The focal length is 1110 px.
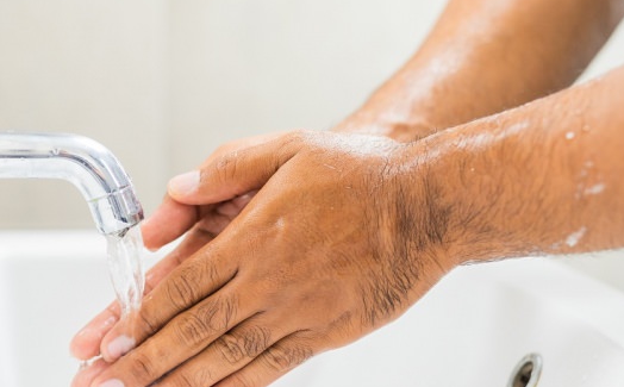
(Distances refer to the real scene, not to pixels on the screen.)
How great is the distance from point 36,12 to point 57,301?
1.21 feet

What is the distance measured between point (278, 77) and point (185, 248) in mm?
544

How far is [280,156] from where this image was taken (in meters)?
0.66

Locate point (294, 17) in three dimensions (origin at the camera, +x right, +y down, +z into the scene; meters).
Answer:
(-0.02, -0.20, 1.28)

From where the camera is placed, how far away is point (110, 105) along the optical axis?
1156 millimetres

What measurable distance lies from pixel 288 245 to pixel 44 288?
35 centimetres

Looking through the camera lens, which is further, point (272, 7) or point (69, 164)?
point (272, 7)

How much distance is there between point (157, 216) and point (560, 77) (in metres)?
0.38

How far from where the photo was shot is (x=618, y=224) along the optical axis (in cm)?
52

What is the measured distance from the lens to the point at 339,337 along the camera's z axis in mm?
623

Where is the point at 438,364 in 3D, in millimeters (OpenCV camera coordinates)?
(96, 129, 841)

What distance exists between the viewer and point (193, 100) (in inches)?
50.1

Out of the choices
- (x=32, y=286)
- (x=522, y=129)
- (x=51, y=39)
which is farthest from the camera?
(x=51, y=39)

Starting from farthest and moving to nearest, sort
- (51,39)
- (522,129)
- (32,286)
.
(51,39) → (32,286) → (522,129)

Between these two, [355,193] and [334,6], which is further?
[334,6]

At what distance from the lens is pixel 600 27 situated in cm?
95

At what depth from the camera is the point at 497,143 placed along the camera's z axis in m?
0.55

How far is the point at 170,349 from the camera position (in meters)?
0.62

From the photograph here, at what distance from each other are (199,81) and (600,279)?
576 millimetres

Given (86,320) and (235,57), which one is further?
(235,57)

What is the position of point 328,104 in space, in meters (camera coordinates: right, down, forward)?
(0.02, -0.11, 1.31)

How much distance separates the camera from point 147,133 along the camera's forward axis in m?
1.17

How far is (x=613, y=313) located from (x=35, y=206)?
2.13 feet
